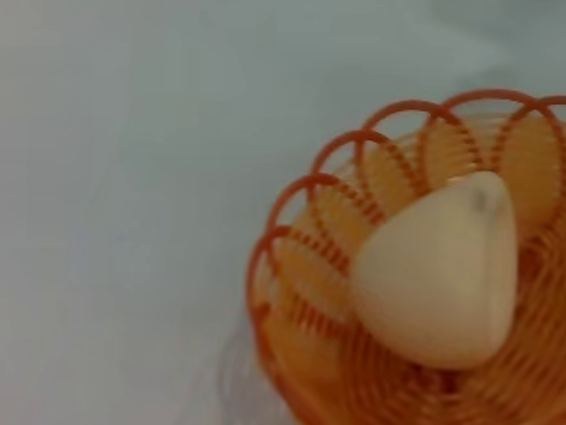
Is the spot at pixel (470, 345) or is the spot at pixel (203, 141) the farther one from the camera? Answer: the spot at pixel (203, 141)
Report the depth value at the spot at pixel (373, 393). Roughly is fine. Answer: around 0.33 m
Kindly provide the distance between the spot at pixel (326, 395) and the spot at pixel (373, 393). Roughly is fine. Answer: around 0.02 m
How far off is the spot at pixel (463, 259) from whoever took this picture? Roughly is fine. Answer: around 0.32 m
Estimate the true distance between the spot at pixel (463, 259) and the spot at pixel (203, 141). Roughly is fine. Answer: around 0.17 m
The spot at pixel (470, 345) is how far from the spot at pixel (230, 395)? Roughly is fine. Answer: around 0.08 m
